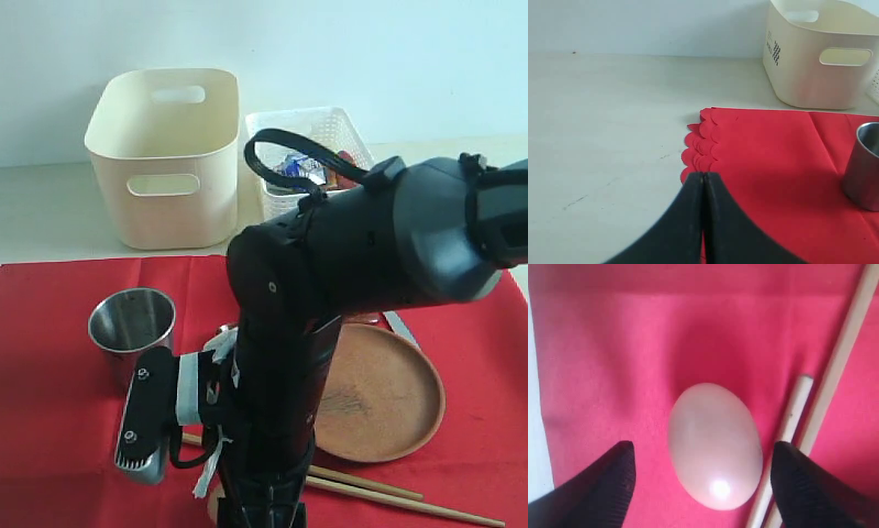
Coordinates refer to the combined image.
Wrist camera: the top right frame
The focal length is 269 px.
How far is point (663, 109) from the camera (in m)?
0.469
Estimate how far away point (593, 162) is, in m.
0.360
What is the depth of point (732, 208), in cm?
8.5
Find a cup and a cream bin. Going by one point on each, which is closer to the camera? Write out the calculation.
Cup: pixel (863, 165), depth ≈ 28.1 cm
Cream bin: pixel (818, 55), depth ≈ 42.4 cm
Comparison: 28.1 < 42.4
Closer: cup
